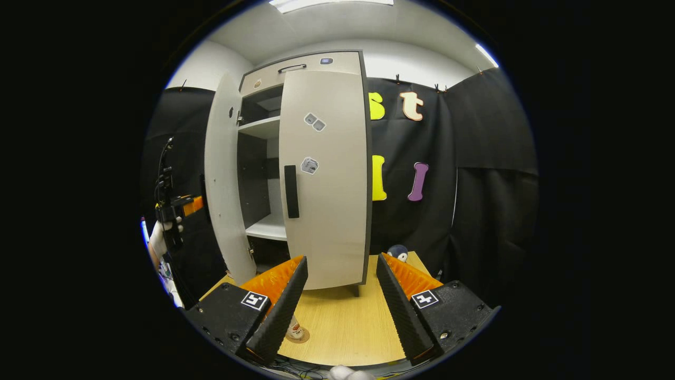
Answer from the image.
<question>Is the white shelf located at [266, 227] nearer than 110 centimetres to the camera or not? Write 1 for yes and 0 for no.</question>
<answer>1</answer>
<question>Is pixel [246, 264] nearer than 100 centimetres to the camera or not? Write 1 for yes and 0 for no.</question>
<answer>1</answer>
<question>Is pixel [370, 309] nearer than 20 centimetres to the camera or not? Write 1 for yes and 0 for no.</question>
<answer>0</answer>
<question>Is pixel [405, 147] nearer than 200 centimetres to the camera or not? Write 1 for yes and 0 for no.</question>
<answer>1</answer>
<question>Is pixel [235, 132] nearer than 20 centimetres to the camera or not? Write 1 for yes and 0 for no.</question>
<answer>0</answer>
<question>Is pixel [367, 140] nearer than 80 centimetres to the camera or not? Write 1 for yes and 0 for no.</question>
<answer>1</answer>
